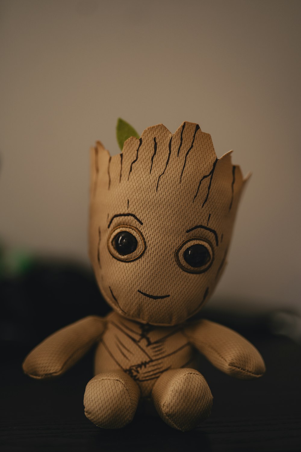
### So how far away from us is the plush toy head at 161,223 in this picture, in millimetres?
268 millimetres, roughly.

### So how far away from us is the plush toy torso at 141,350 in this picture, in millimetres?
283 millimetres, roughly.

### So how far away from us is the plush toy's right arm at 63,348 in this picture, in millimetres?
282 millimetres, roughly.

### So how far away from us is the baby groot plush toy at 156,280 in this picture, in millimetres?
270 millimetres, roughly.

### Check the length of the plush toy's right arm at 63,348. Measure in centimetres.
Around 5.7 centimetres long.

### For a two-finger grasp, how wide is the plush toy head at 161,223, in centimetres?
It's about 8.2 centimetres across.

